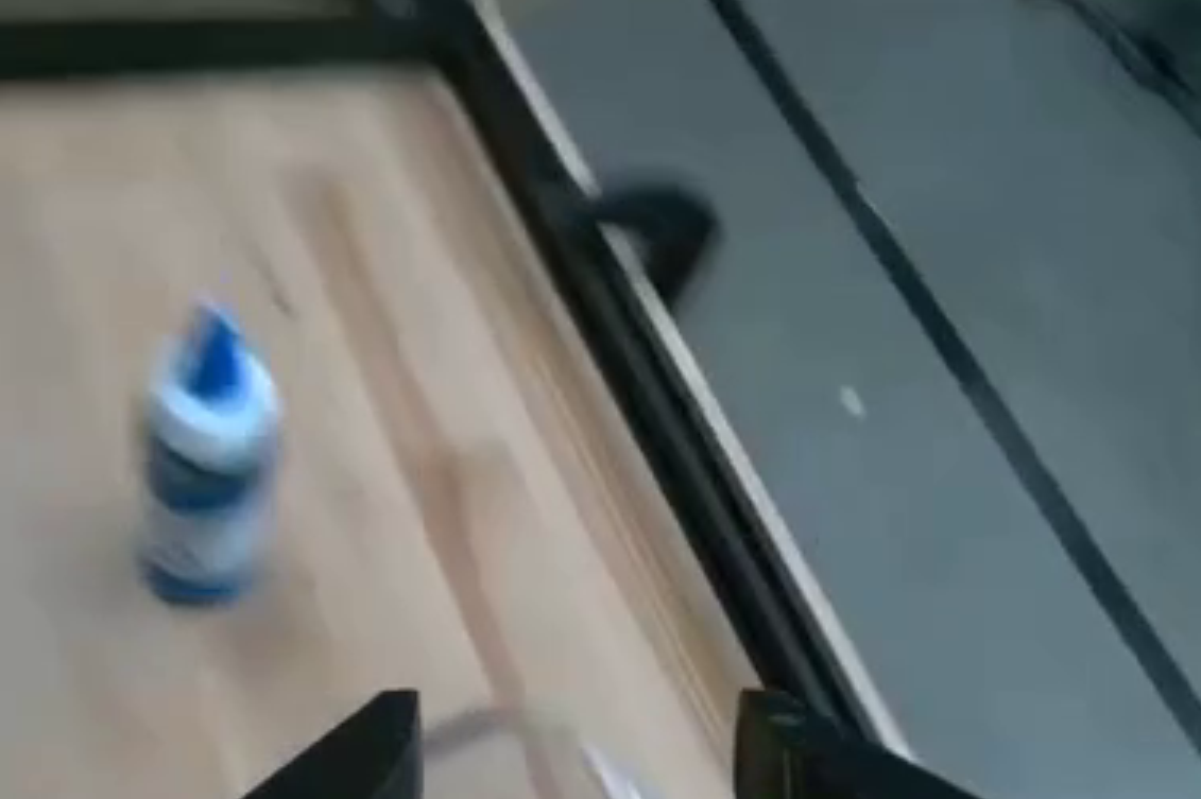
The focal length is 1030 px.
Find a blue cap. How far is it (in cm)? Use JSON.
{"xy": [215, 345], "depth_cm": 23.3}
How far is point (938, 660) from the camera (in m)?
1.527
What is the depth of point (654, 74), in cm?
197.5
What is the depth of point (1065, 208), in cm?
217.3
